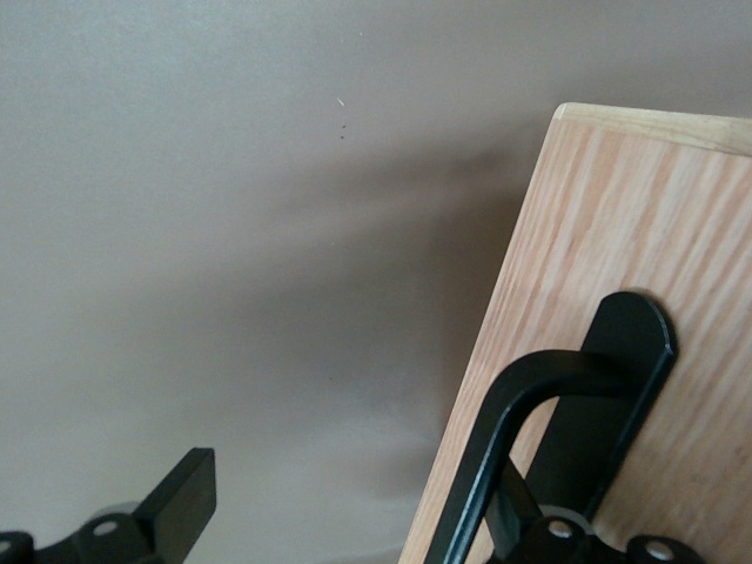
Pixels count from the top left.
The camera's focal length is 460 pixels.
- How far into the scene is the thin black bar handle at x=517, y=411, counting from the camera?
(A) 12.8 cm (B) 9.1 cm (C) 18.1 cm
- A
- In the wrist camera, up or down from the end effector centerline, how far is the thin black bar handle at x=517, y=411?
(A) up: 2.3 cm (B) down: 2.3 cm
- A
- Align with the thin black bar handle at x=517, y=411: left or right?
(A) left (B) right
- B
